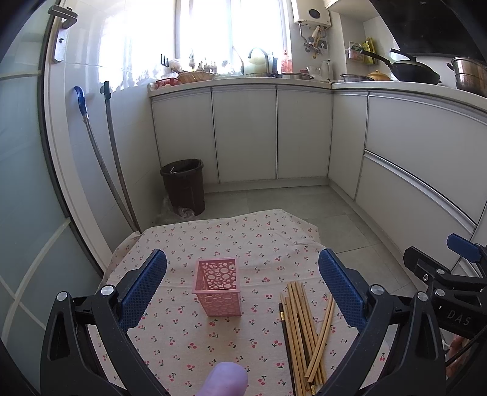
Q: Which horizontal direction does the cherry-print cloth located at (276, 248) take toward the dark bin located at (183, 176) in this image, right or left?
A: left
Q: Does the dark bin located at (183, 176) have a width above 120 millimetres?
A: yes
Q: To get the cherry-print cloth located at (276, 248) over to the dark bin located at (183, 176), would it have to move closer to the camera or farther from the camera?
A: farther
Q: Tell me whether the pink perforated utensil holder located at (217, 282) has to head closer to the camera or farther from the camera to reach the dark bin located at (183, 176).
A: farther
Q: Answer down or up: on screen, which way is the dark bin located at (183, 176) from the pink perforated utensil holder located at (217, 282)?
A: up
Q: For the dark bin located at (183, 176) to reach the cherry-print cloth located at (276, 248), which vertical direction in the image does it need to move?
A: down
